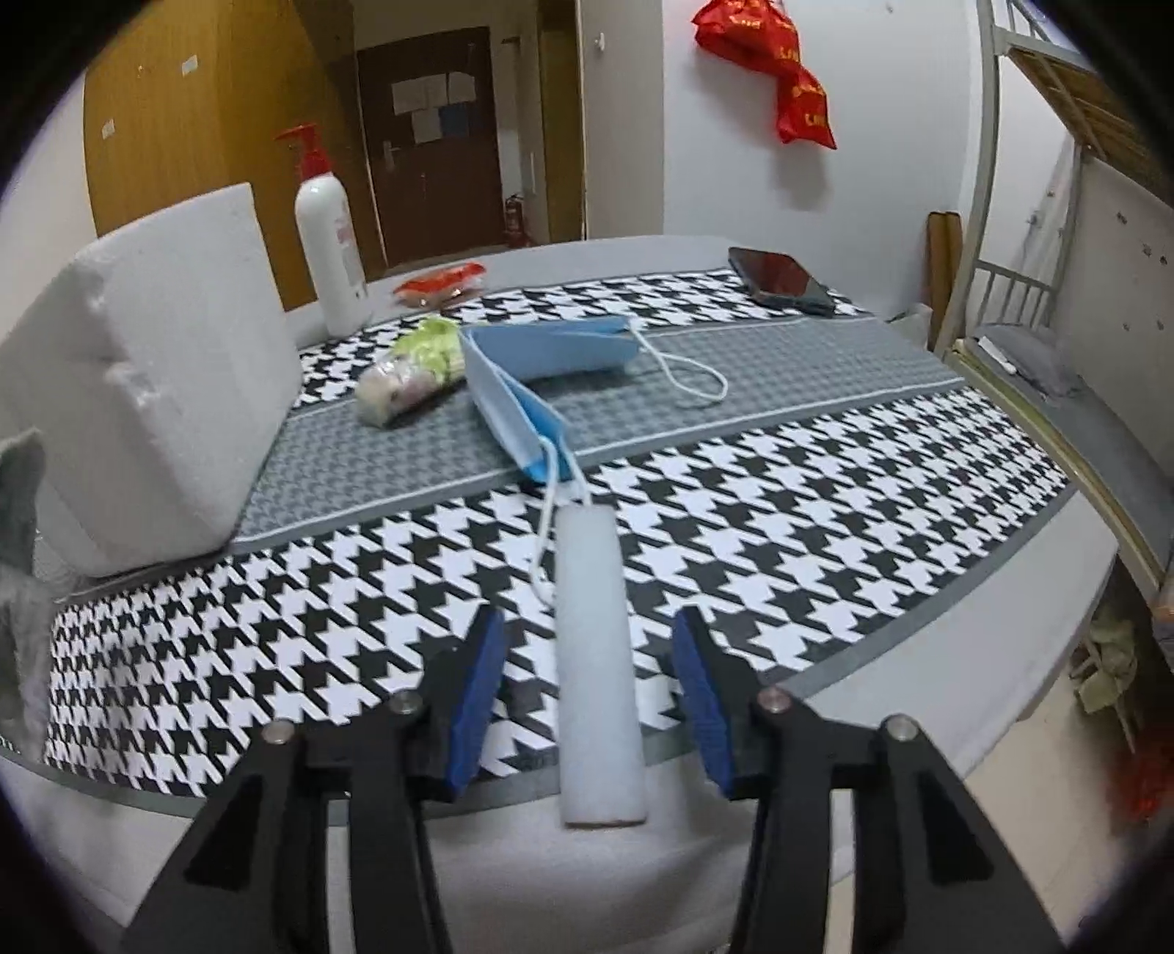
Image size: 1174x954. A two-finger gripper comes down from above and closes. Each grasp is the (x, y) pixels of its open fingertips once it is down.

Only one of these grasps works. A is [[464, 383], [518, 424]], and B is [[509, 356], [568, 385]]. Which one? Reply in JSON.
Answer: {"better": "B", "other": "finger_hits_object"}

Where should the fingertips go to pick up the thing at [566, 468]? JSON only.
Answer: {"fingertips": [[438, 420], [537, 385]]}

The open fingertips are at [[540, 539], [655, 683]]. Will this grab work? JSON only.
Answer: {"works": false, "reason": "slips"}

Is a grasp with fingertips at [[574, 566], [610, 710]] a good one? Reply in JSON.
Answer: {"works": false, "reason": "too_narrow"}

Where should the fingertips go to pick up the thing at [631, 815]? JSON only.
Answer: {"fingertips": [[494, 638], [690, 622]]}

